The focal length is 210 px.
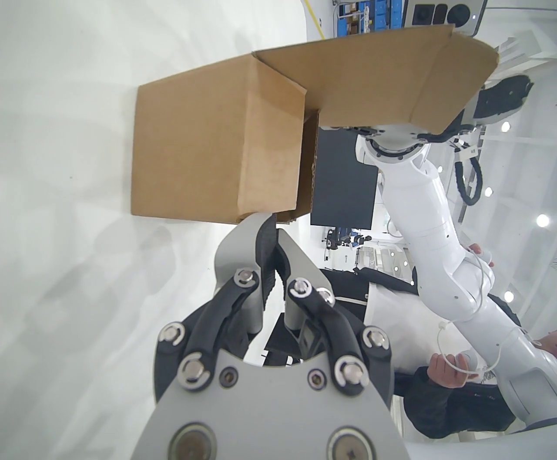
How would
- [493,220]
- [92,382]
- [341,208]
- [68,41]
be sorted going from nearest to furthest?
1. [68,41]
2. [92,382]
3. [341,208]
4. [493,220]

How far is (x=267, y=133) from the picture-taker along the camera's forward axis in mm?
109

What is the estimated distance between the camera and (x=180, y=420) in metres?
0.049

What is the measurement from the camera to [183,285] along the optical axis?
0.172 m

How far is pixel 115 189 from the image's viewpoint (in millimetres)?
117

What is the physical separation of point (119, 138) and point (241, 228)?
0.302ft

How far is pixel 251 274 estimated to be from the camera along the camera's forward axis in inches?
3.47

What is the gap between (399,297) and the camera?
0.716 metres

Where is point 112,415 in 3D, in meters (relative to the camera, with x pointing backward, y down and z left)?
(-0.118, 0.114, 0.099)

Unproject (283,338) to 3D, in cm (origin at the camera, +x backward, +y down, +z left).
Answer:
(-78.8, 40.3, -4.7)

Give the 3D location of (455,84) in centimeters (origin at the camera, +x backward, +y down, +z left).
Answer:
(-9.0, -7.0, -8.7)

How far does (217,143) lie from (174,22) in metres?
0.125

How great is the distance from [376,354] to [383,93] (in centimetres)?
12.7

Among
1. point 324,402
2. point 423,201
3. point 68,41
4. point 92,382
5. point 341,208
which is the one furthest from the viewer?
point 341,208

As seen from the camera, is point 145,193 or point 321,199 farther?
point 321,199

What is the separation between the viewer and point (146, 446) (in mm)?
45

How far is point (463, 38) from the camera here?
0.224ft

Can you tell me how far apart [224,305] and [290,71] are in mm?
117

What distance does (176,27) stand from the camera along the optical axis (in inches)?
5.69

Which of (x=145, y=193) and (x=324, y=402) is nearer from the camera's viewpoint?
(x=324, y=402)

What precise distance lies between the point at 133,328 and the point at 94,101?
13.5 centimetres

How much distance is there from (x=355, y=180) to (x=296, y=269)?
106.8 cm
